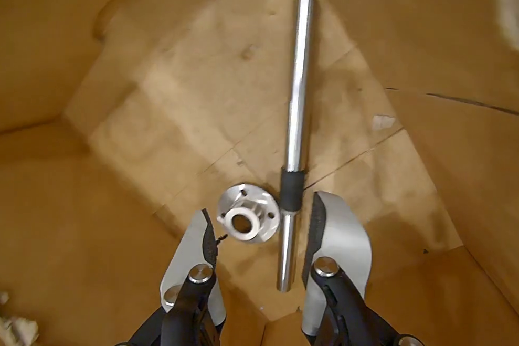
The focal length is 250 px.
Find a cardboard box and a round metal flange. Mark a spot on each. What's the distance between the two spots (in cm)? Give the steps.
Cardboard box: at (95, 263), depth: about 18.2 cm
Round metal flange: at (249, 220), depth: about 21.2 cm
Difference in the image plane: about 10.9 cm
Depth difference = 21.2 - 18.2 = 3.0 cm
Total distance = sqrt(difference in the image plane^2 + depth difference^2) = sqrt(10.9^2 + 3.0^2) = 11.3 cm
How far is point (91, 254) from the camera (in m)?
0.183
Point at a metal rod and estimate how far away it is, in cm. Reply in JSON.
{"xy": [296, 109], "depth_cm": 16.3}
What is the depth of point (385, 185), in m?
0.191
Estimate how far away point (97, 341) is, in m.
0.159
